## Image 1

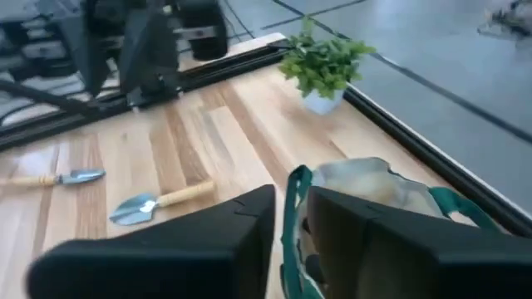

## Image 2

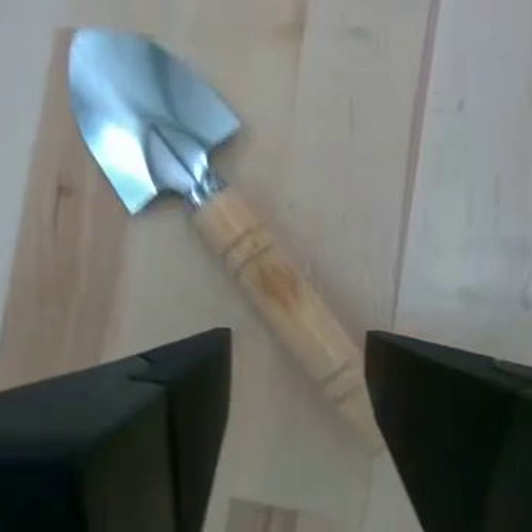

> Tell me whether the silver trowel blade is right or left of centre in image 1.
Left.
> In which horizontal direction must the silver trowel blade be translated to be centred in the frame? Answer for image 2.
Right.
